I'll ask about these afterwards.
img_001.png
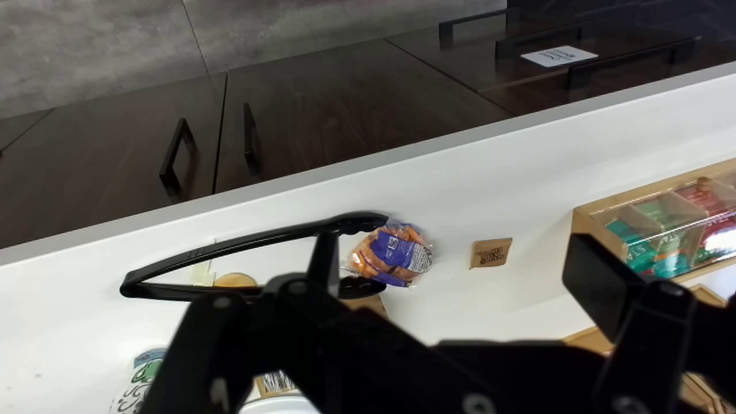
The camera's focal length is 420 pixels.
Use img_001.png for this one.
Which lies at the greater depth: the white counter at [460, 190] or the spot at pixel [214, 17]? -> spot at pixel [214, 17]
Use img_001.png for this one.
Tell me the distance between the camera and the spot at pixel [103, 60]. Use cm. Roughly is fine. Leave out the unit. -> 120
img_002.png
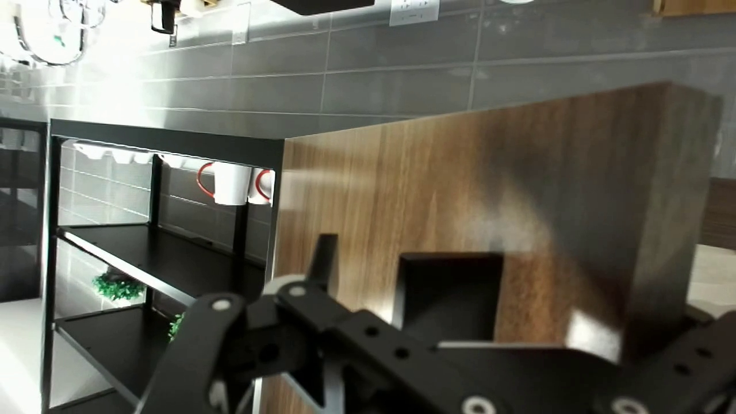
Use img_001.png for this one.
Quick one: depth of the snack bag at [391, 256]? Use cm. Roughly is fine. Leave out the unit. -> 51
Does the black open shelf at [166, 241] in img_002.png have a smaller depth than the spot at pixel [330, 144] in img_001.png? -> No
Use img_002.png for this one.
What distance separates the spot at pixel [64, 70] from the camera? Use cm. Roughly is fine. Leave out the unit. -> 211
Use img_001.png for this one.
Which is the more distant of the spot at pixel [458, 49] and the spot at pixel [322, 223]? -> spot at pixel [458, 49]
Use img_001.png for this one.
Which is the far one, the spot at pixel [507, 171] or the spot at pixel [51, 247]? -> spot at pixel [507, 171]
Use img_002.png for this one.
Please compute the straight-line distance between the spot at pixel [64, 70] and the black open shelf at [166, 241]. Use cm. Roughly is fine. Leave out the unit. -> 143
